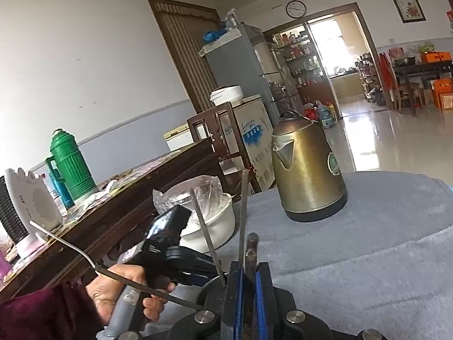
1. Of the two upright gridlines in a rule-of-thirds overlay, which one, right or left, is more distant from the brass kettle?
left
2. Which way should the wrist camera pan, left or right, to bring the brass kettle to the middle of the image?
right
